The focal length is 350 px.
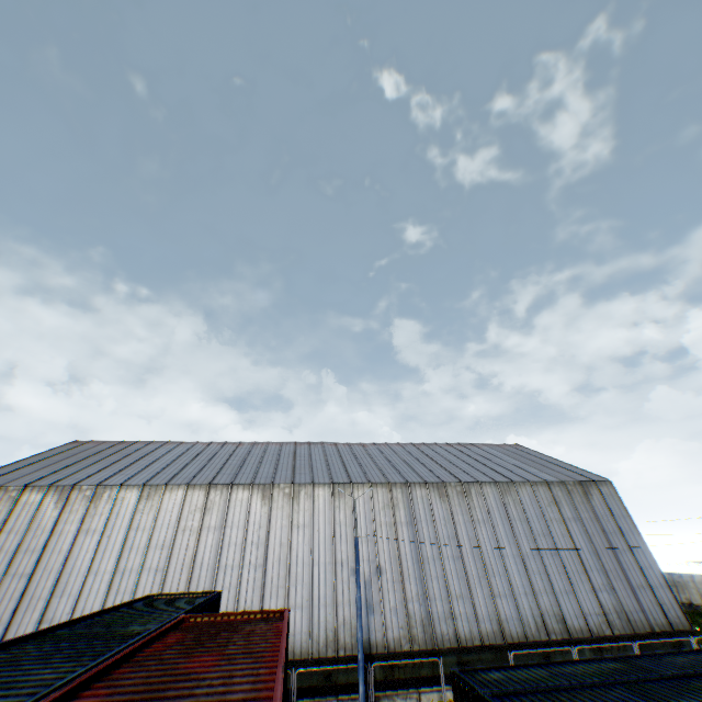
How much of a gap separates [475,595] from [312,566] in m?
10.6

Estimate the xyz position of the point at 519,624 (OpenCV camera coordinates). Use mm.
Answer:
(10373, 16861, 21625)

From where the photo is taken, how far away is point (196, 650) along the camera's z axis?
19.1 ft

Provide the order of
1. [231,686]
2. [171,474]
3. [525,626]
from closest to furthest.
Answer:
[231,686], [525,626], [171,474]

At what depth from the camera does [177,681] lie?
4.50 meters

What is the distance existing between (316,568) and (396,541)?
18.3ft

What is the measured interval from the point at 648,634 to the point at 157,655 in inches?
1198

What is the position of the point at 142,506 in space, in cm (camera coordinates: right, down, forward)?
(-1384, 1028, 2325)

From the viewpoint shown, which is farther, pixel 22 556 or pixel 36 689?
pixel 22 556

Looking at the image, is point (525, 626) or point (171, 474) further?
point (171, 474)

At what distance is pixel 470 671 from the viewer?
13688 millimetres

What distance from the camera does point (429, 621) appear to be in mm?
21125

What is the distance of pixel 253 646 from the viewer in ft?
19.5

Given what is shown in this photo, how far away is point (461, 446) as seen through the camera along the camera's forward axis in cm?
3925

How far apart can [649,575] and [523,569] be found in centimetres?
932

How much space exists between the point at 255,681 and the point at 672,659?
19270mm

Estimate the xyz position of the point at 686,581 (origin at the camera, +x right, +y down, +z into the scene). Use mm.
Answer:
(36815, 25367, 38562)

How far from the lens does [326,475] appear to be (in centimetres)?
2764

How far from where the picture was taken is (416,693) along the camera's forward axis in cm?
1859

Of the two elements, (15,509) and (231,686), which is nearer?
(231,686)

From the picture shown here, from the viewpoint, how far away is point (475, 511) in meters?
26.0

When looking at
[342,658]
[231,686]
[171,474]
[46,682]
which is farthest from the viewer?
[171,474]

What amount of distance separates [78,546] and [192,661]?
22.6 metres
